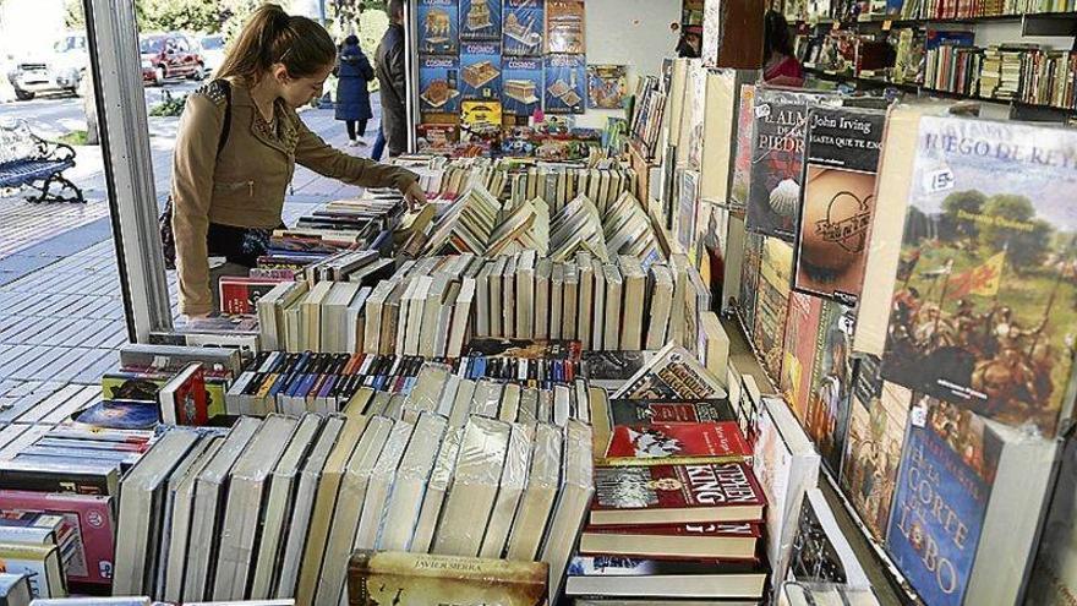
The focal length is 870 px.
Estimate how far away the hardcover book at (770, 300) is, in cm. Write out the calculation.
Edge pixels: (782, 240), (767, 371)
Physical span ≈ 24.0 cm
Apparent span = √((782 - 767)² + (371 - 240)²) = 132 px
Depth = focal length × physical span / apparent span = 870 × 24.0 / 132 = 158.2 cm
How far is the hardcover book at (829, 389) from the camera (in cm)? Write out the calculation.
Edge pixels: (841, 305), (821, 458)
Physical span ≈ 22.4 cm
Apparent span = √((841 - 821)² + (458 - 305)²) = 154 px
Depth = focal length × physical span / apparent span = 870 × 22.4 / 154 = 126.5 cm
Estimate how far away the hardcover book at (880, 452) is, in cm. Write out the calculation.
Edge pixels: (896, 384), (875, 538)
Physical span ≈ 19.8 cm
Apparent span = √((896 - 875)² + (538 - 384)²) = 155 px
Depth = focal length × physical span / apparent span = 870 × 19.8 / 155 = 111.1 cm
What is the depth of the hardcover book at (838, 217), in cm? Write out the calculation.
Edge pixels: (848, 106), (822, 297)
Physical span ≈ 24.0 cm
Apparent span = √((848 - 822)² + (297 - 106)²) = 193 px
Depth = focal length × physical span / apparent span = 870 × 24.0 / 193 = 108.2 cm
